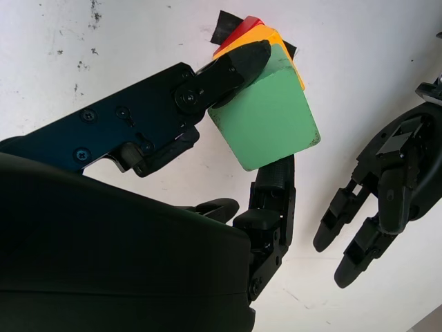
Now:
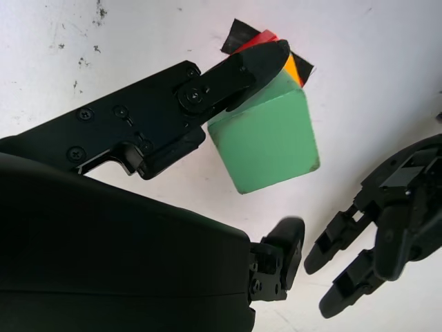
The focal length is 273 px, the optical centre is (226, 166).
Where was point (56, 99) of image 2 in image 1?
[59, 104]
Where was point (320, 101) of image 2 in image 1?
[305, 80]
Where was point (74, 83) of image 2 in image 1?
[74, 86]
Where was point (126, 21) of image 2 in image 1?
[119, 22]
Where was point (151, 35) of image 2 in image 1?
[144, 33]
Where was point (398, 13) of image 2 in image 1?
out of view
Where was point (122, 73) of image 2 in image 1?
[120, 72]
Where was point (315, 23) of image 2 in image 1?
[294, 8]
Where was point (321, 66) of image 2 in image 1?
[303, 47]
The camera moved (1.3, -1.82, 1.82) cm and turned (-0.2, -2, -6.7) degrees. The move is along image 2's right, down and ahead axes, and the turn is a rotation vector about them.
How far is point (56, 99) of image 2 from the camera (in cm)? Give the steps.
Match in image 1: (59, 104)
Lens distortion: small
Corrected for the turn = (59, 104) rotated by (0.2, 2, 6.7) degrees = (80, 86)
Shift in x = 80 - 56 = 24 px
Pixels from centre = 80 - 226 = -146 px
Depth = (focal length × move right - pixels from centre × move ahead) / shift = (273 × 1.3 - (-146) × 1.82) / 24 = (354.9 - (-265.72)) / 24 = 620.62 / 24 = 25.9 cm
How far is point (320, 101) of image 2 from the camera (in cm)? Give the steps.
Match in image 1: (305, 80)
Lens distortion: small
Corrected for the turn = (305, 80) rotated by (0.2, 2, 6.7) degrees = (325, 88)
Shift in y = 88 - 101 = -13 px
Pixels from centre = 88 - 166 = -78 px
Depth = (focal length × move down - pixels from centre × move ahead) / shift = (273 × (-1.82) - (-78) × 1.82) / (-13) = (-496.86 - (-141.96)) / (-13) = -354.9 / (-13) = 27.3 cm
